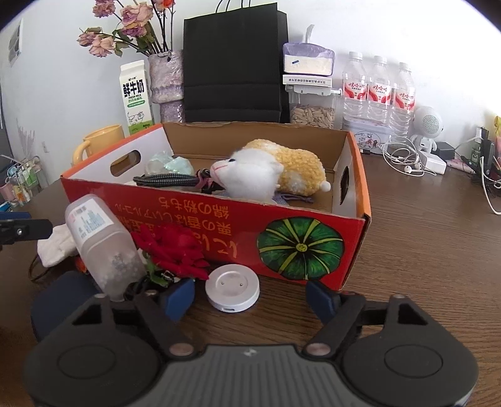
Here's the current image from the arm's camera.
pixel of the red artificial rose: (176,250)
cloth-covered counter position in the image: not visible
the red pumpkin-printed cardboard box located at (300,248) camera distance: 15.2cm
